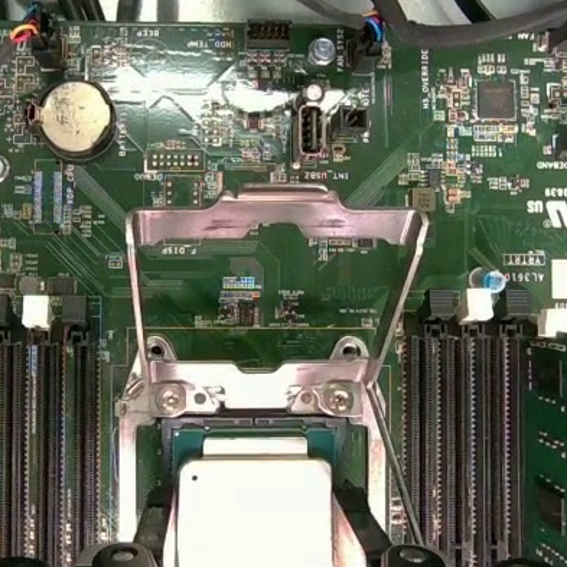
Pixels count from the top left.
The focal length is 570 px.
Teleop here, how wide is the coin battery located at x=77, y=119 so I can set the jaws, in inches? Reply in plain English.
The coin battery located at x=77, y=119 measures 0.9 in across.
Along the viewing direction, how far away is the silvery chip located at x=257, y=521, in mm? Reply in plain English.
Along the camera's viewing axis, the silvery chip located at x=257, y=521 is 144 mm out.
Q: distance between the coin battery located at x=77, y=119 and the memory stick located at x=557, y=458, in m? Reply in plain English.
The direct distance between the coin battery located at x=77, y=119 and the memory stick located at x=557, y=458 works out to 0.155 m.
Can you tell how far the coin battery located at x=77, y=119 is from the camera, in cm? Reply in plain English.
The distance between the lens and the coin battery located at x=77, y=119 is 16.0 cm.
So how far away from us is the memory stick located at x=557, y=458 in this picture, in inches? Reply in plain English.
The distance between the lens and the memory stick located at x=557, y=458 is 5.7 in.
